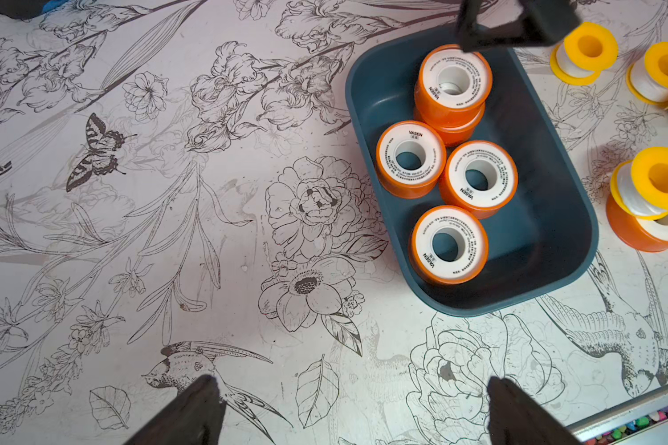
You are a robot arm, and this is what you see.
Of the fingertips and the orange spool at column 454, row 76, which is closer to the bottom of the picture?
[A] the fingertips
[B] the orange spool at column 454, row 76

A

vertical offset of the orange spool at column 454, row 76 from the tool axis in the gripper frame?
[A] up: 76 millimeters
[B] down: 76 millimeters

A

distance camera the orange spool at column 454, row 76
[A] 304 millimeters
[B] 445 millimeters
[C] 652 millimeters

A

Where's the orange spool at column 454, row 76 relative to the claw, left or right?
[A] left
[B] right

B

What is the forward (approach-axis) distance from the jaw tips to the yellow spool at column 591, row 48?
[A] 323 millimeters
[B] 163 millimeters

A

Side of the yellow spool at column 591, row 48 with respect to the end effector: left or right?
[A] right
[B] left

A

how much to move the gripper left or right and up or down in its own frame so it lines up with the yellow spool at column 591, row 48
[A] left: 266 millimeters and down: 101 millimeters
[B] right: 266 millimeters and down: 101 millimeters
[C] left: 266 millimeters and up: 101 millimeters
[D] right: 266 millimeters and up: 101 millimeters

D

